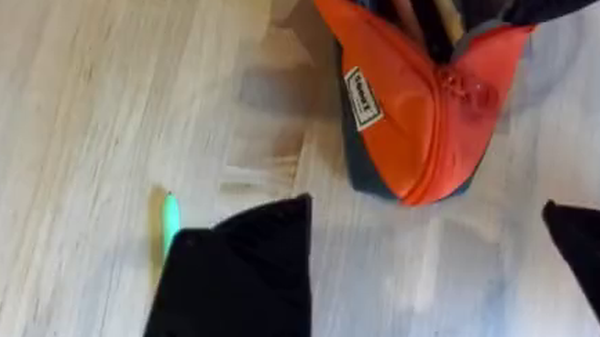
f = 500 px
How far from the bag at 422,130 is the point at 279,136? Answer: About 10.4 centimetres.
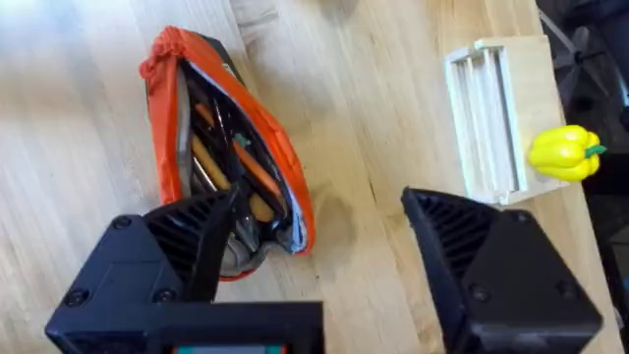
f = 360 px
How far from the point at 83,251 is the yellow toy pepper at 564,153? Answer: About 48.4 centimetres.
